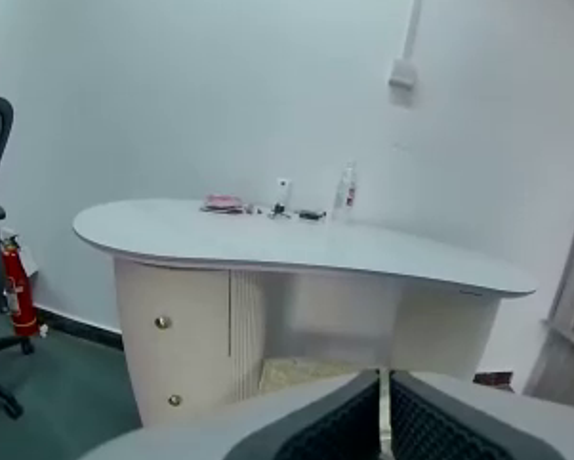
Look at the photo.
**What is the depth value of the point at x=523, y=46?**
77.8 cm, roughly.

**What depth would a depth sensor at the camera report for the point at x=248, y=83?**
Maybe 95.6 cm.

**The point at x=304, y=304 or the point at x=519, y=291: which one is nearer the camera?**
The point at x=519, y=291 is nearer the lens.

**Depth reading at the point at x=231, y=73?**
About 95.8 cm from the camera.

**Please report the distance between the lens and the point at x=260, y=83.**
Looks like 95.2 cm.

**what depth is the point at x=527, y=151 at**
Maybe 85.5 cm.

